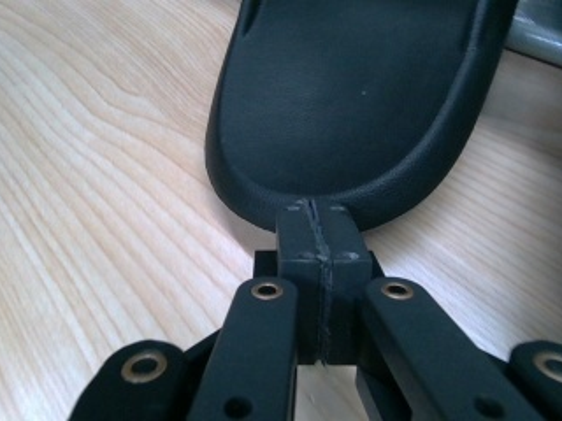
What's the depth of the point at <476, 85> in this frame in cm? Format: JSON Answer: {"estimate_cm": 9.8}
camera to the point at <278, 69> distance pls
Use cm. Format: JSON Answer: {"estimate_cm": 13.9}
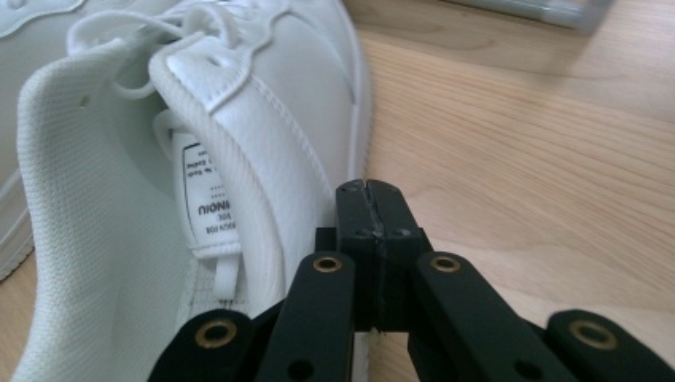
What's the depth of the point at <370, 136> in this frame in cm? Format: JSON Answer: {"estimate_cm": 19.0}
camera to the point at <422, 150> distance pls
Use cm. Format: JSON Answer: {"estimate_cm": 17.9}
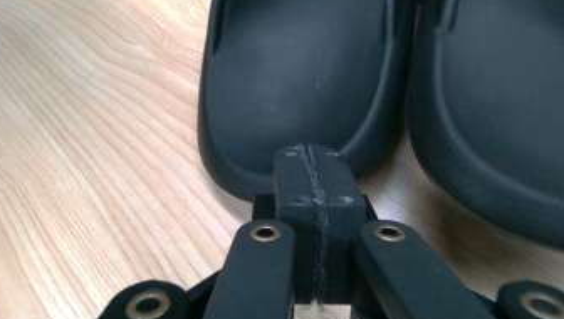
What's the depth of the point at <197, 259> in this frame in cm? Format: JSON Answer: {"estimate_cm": 14.9}
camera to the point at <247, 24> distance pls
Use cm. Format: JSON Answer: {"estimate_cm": 16.8}
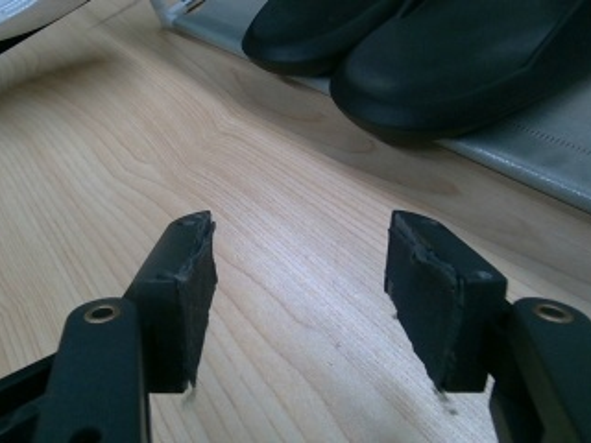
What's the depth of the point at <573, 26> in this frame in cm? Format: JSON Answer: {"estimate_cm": 18.4}
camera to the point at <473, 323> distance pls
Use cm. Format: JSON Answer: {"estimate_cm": 7.5}
